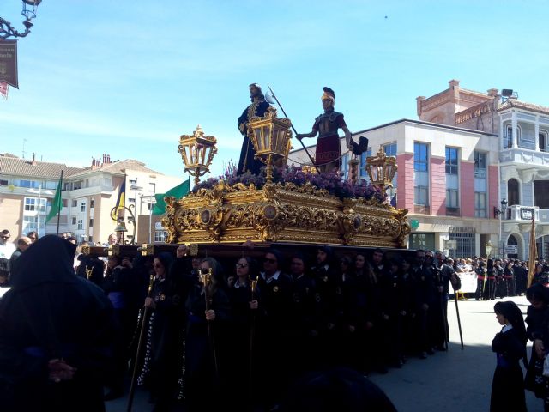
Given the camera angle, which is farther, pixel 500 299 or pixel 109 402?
pixel 500 299

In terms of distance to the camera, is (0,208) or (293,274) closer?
(293,274)

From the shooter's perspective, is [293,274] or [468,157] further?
[468,157]

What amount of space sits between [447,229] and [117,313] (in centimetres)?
2562

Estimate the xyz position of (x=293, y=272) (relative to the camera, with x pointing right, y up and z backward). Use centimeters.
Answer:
(23, -81, -584)

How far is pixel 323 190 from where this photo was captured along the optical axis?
755 cm

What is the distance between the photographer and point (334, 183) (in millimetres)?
8000

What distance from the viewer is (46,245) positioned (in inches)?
115

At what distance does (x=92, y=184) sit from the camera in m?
49.3

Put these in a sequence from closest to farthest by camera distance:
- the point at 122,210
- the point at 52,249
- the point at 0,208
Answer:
the point at 52,249, the point at 122,210, the point at 0,208

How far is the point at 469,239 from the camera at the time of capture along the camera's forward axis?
30.0 meters

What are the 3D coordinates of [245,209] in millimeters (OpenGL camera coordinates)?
(-400, -54, -6695)

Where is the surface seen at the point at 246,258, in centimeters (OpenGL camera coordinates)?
(-32, -61, -558)

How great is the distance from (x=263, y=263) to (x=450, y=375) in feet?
10.9

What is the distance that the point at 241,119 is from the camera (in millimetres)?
8578

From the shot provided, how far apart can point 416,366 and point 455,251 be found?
23070 mm

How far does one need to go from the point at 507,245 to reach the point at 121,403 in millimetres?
30025

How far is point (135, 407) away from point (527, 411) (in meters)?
4.45

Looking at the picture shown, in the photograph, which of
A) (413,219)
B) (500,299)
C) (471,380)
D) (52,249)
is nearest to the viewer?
(52,249)

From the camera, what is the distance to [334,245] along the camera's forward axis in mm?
7297

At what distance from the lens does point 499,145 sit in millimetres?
30531

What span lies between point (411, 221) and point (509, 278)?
20.9 ft

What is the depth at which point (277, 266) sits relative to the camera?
226 inches
